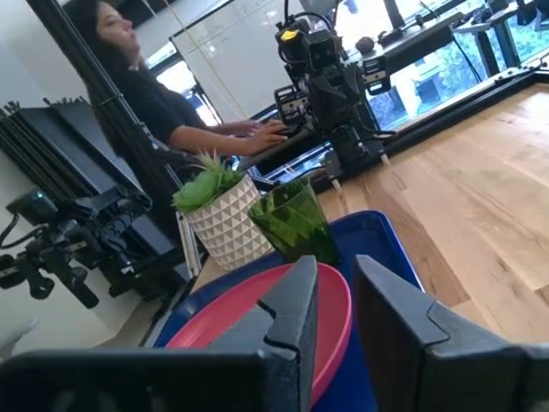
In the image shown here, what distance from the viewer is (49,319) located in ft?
7.640

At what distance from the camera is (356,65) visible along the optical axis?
1.860 feet

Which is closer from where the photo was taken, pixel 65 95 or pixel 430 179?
pixel 430 179

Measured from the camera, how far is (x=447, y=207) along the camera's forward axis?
45.7 centimetres

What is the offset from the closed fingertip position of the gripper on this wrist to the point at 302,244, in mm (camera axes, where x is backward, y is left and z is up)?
(-377, -19, -31)

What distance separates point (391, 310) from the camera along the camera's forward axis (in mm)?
72

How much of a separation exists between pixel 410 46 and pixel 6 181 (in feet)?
7.782

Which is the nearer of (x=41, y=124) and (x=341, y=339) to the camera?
(x=341, y=339)

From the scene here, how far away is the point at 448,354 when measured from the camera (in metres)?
0.054

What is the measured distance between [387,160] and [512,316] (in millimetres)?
476

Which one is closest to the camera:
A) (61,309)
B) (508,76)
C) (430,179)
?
(430,179)

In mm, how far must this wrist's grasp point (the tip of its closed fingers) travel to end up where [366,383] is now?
231

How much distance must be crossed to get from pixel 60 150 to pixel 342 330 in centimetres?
260.2

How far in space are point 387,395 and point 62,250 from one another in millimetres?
866

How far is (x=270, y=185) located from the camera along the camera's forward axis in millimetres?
784

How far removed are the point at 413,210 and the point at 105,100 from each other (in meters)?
0.584

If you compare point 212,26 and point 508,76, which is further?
point 212,26

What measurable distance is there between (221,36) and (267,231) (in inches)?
119.18

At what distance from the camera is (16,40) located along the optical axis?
9.231 feet

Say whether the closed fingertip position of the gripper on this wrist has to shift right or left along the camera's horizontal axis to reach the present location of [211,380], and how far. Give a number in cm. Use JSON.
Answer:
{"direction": "left", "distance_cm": 2.5}

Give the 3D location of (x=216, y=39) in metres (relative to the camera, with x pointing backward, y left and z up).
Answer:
(-3.139, 0.475, 1.388)

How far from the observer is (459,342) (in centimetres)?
5.8

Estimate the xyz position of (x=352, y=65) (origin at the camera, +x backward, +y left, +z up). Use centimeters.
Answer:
(-56.3, -12.1, 21.5)

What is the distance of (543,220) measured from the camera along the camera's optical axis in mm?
344

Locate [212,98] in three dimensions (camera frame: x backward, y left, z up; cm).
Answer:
(-334.6, 54.4, 94.8)

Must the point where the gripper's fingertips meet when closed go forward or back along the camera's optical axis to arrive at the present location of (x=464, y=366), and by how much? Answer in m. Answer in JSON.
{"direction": "back", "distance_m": 0.060}

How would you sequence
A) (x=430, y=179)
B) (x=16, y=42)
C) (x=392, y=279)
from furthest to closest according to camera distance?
(x=16, y=42) > (x=430, y=179) > (x=392, y=279)
